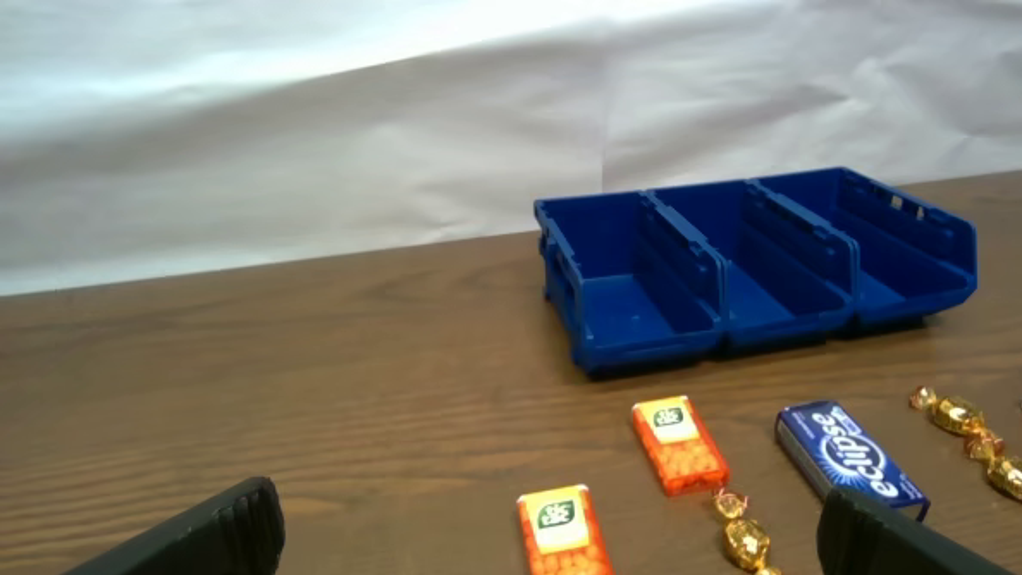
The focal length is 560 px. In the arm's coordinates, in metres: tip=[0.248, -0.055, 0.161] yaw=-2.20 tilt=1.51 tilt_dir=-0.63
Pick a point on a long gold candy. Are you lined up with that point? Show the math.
Long gold candy: pixel (744, 532)
Going straight down, the gripper lands: below the picture
Offset right in the picture ≈ 0.088 m
Offset up in the picture ≈ 0.122 m
Picture right, in the arm's axes = (cos(yaw), sin(yaw)) = (cos(-2.20), sin(-2.20)) = (-0.589, -0.808)
Picture up, in the arm's axes = (-sin(yaw), cos(yaw)) = (0.808, -0.589)
Move = offset right * picture right + offset up * picture up = 0.088 * (-0.589, -0.808) + 0.122 * (0.808, -0.589) = (0.047, -0.143) m
Goal = tip + move = (0.248, -0.055) + (0.047, -0.143) = (0.295, -0.198) m
Distance to move = sqrt(0.047^2 + (-0.143)^2) = 0.151 m
Lined up (within 0.02 m)? 0.151 >= 0.02, so no
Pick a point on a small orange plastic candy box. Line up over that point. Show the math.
Small orange plastic candy box: pixel (563, 541)
Going straight down, the gripper lands: below the picture
Offset right in the picture ≈ -0.001 m
Offset up in the picture ≈ 0.113 m
Picture right, in the arm's axes = (cos(yaw), sin(yaw)) = (cos(-2.20), sin(-2.20)) = (-0.589, -0.808)
Picture up, in the arm's axes = (-sin(yaw), cos(yaw)) = (0.808, -0.589)
Move = offset right * picture right + offset up * picture up = -0.001 * (-0.589, -0.808) + 0.113 * (0.808, -0.589) = (0.092, -0.066) m
Goal = tip + move = (0.248, -0.055) + (0.092, -0.066) = (0.340, -0.121) m
Distance to move = sqrt(0.092^2 + (-0.066)^2) = 0.113 m
Lined up to begin with (within 0.02 m)? 0.113 >= 0.02, so no
